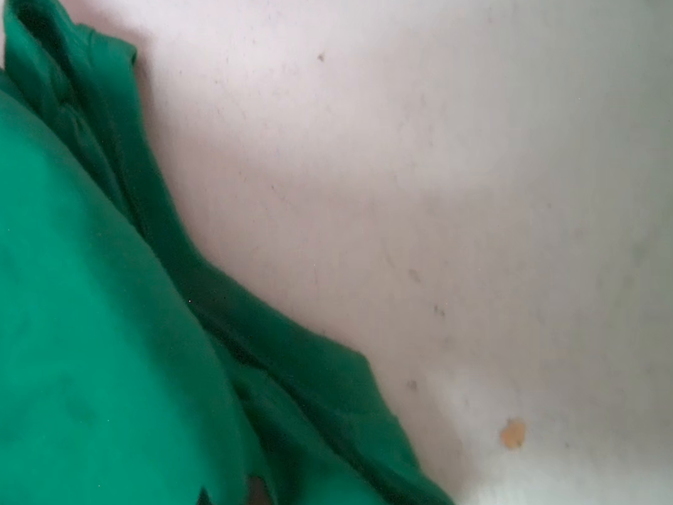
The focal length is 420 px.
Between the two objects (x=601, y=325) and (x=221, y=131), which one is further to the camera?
(x=221, y=131)

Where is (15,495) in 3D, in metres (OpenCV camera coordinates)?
(-0.121, 0.088, 0.134)

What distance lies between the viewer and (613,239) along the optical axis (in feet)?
0.415

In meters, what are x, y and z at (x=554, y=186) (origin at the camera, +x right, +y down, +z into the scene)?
(0.054, -0.016, 0.130)

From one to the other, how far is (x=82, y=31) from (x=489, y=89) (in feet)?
0.494

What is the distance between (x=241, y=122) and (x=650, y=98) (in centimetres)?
10.9

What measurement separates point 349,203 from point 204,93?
0.068m

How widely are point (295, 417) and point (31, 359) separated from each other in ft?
0.337

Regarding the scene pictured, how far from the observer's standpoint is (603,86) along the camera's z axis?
0.129 metres

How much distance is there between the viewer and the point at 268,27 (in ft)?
0.484

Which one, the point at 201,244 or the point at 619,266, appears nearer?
the point at 619,266

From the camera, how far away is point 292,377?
0.138 m

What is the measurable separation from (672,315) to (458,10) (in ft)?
0.299

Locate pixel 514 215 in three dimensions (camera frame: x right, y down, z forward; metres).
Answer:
(0.045, -0.009, 0.131)

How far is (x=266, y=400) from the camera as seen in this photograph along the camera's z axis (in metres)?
0.130

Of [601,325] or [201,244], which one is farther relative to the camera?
[201,244]

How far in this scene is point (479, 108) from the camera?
134 mm

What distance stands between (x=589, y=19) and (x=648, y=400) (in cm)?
9.0

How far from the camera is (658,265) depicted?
0.125 m

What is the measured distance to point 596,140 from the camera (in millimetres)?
128

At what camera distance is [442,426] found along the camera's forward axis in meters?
0.133
